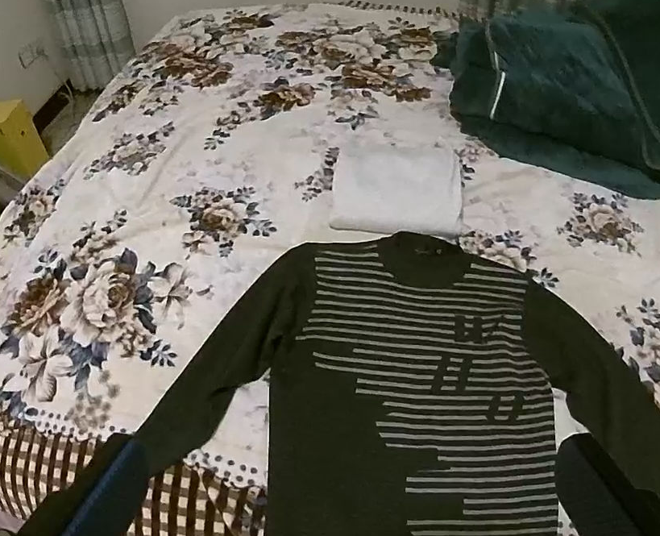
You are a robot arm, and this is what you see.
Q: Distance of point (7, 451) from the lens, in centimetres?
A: 67.1 centimetres
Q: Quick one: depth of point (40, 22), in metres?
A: 1.729 metres
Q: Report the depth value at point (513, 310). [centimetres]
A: 84.1 centimetres
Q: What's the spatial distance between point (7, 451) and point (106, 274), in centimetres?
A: 38.8 centimetres
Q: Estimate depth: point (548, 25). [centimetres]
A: 107.9 centimetres
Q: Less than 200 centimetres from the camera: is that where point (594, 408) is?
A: Yes
